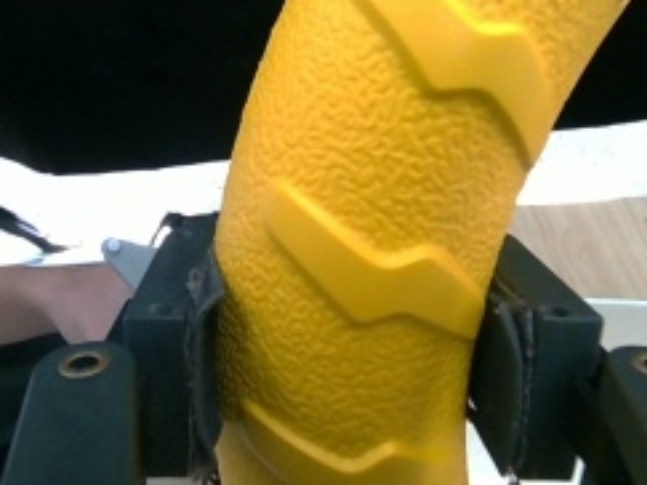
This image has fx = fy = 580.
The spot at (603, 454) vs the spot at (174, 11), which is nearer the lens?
the spot at (603, 454)
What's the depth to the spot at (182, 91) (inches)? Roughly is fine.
48 in
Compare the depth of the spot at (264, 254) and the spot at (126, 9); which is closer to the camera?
the spot at (264, 254)
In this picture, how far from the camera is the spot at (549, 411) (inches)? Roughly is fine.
3 in
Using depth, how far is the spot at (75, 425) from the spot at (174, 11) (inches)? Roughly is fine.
46 in
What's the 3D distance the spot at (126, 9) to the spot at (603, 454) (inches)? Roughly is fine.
47 in
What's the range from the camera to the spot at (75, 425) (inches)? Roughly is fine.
2 in
